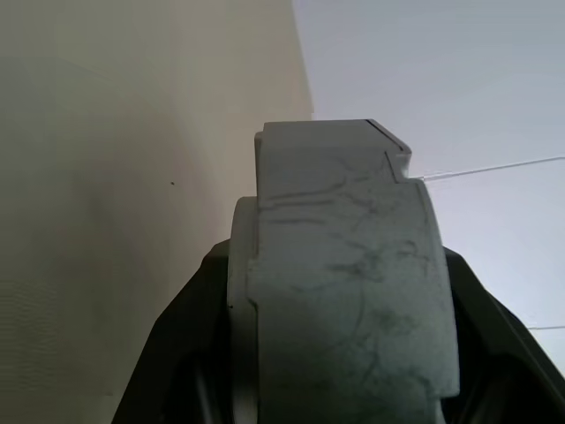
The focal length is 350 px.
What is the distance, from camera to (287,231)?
0.205 ft

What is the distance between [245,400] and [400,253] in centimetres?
3.9

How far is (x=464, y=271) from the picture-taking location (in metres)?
0.072

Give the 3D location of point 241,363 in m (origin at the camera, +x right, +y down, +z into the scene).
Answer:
(-0.007, 0.027, 0.063)

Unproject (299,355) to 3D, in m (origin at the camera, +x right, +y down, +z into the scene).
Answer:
(0.003, 0.023, 0.056)

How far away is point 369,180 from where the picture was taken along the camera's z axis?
68 mm

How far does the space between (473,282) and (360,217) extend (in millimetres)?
29

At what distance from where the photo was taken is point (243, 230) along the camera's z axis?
0.238 ft

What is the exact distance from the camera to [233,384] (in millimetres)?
64

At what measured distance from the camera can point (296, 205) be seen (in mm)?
65

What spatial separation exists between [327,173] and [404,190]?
1.5 cm

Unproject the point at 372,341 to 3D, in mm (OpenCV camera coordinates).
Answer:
(15, 21, 56)

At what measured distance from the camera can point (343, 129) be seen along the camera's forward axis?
0.274ft

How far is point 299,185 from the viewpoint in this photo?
0.068 m

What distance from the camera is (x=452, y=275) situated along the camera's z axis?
7.1 cm

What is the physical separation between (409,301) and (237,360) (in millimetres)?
32

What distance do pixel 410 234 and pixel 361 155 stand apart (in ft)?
0.066
